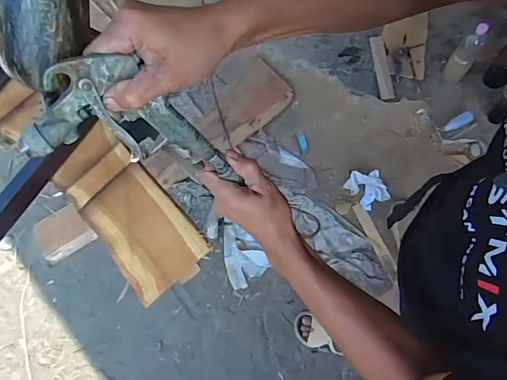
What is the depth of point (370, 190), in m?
1.484
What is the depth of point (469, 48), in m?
1.381
